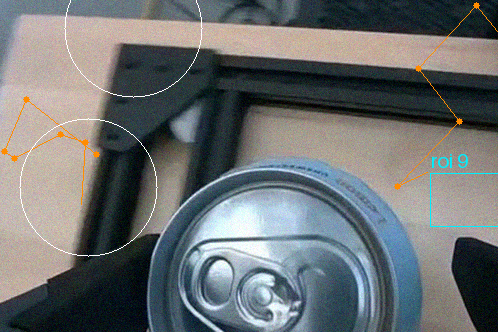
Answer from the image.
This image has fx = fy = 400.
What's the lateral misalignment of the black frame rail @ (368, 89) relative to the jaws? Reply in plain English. Measured left/right from the fingertips, the black frame rail @ (368, 89) sits 1.4 inches to the right.
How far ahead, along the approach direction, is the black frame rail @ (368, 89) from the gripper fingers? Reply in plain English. The forward distance from the fingertips along the approach axis to the black frame rail @ (368, 89) is 4.1 inches.
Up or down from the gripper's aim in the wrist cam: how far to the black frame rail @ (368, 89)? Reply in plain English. In the wrist camera image, the vertical offset of the black frame rail @ (368, 89) from the gripper's pointing line is 1.3 inches up.
